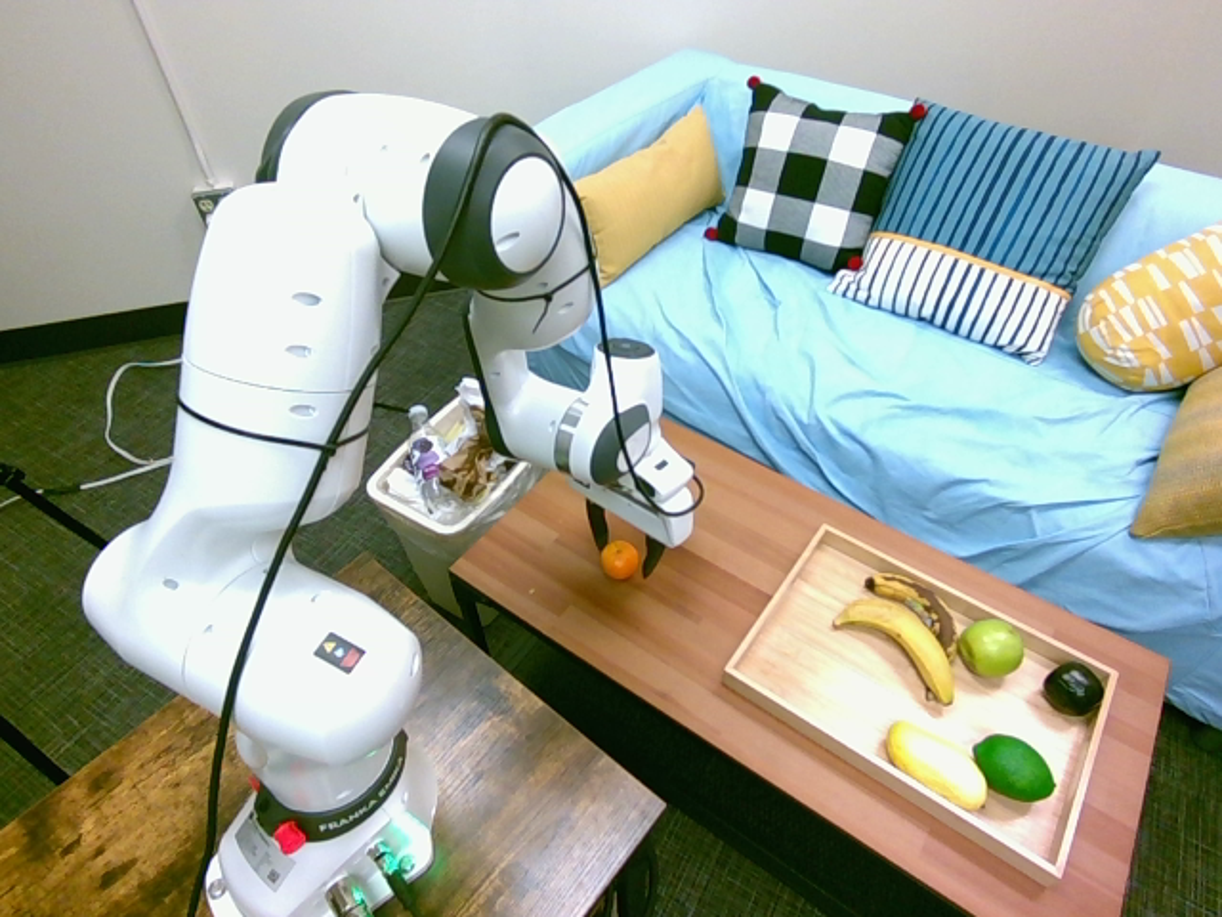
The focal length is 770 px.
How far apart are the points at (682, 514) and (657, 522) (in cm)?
3.8
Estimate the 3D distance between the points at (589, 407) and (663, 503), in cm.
17.4
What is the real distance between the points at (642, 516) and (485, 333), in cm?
37.3
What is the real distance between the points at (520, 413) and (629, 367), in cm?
13.2
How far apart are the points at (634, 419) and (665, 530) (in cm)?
19.7
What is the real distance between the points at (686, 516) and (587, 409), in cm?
21.8
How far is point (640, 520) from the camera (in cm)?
101.0
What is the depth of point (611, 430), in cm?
82.8
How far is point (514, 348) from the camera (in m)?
0.701
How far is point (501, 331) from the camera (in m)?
0.693
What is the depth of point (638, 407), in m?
0.864
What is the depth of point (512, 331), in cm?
67.3
